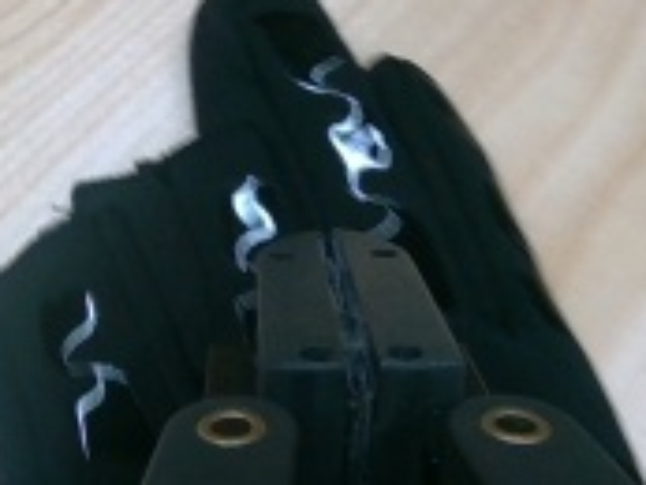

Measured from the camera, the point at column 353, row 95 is 16.1cm away.
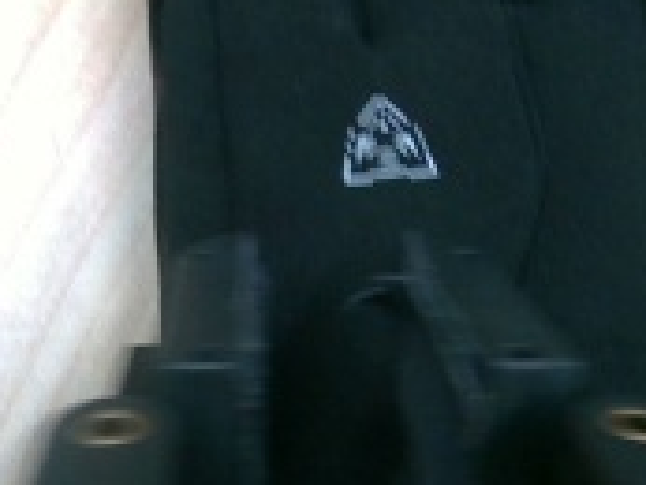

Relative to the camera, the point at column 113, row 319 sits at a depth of 13.4cm.
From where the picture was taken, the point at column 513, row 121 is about 13.9cm away.
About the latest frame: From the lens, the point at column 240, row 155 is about 12.9cm away.
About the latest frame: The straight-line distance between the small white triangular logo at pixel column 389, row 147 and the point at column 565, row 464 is 6.9cm.
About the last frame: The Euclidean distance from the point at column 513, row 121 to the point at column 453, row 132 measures 1.1cm.
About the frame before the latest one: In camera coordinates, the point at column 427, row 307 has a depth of 9.6cm.
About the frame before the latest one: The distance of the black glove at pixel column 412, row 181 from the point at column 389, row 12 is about 5.8cm.
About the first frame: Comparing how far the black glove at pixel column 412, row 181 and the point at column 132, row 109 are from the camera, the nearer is the black glove at pixel column 412, row 181.
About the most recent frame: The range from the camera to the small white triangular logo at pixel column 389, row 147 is 13.2cm.
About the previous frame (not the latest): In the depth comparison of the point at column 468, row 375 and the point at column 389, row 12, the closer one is the point at column 468, row 375.
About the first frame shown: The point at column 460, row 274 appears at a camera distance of 13.5cm.
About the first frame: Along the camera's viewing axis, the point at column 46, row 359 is 12.2cm out.
